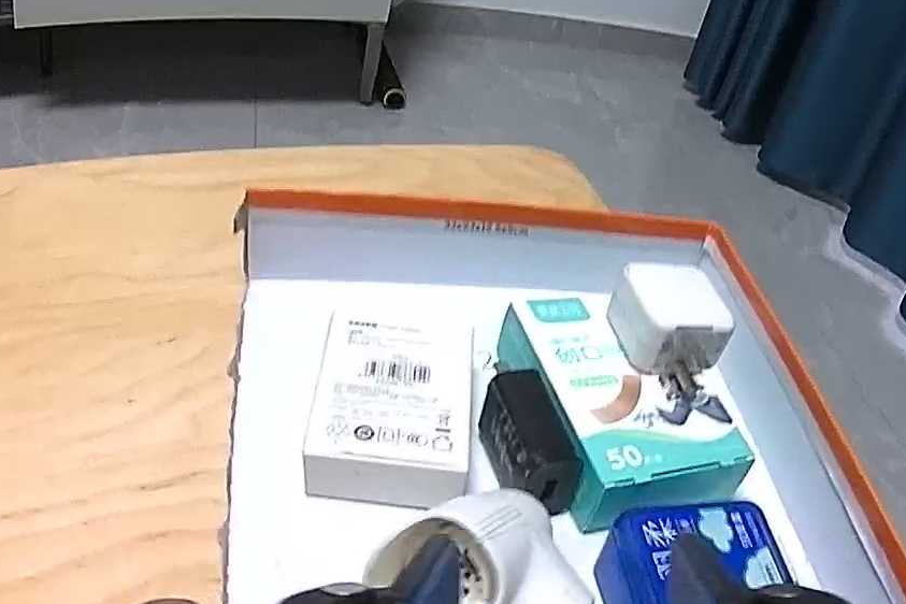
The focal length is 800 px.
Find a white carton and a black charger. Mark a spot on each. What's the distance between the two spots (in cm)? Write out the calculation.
White carton: at (387, 410), depth: about 28.5 cm
Black charger: at (528, 436), depth: about 28.6 cm
Gap across the image: about 5.2 cm
Depth gap = 28.6 - 28.5 = 0.1 cm
Straight-line distance = sqrt(gap across the image^2 + depth gap^2) = sqrt(5.2^2 + 0.1^2) = 5.2 cm
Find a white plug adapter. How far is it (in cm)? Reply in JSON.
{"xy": [509, 581], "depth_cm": 21.8}
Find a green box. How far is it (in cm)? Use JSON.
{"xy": [622, 418], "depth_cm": 30.3}
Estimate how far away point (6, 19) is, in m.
0.944
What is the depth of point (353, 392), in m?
0.287
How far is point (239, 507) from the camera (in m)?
0.269
